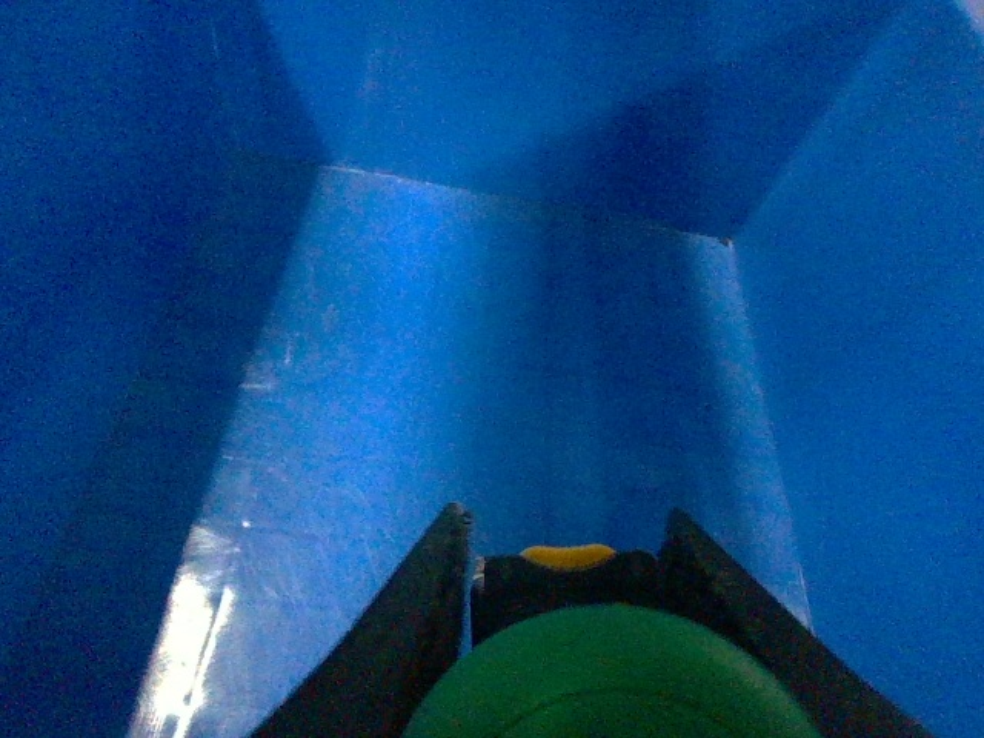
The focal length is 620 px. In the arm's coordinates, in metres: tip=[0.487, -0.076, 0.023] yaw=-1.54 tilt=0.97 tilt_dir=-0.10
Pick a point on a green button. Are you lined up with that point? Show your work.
Green button: pixel (615, 677)
Spot straight below the gripper: (449, 613)
Offset right in the picture ≈ -0.004 m
Offset up in the picture ≈ -0.022 m
Picture right, in the arm's axes = (cos(yaw), sin(yaw)) = (cos(-1.54), sin(-1.54)) = (0.031, -1.000)
Picture up, in the arm's axes = (-sin(yaw), cos(yaw)) = (1.000, 0.031)
Move = offset right × picture right + offset up × picture up = -0.004 × (0.031, -1.000) + (-0.022) × (1.000, 0.031) = (-0.022, 0.003) m
Goal = tip + move = (0.487, -0.076) + (-0.022, 0.003) = (0.465, -0.073) m
Distance to move = √((-0.022)² + 0.003²) = 0.022 m
Lined up (within 0.02 m)? 0.022 ≥ 0.02, so no
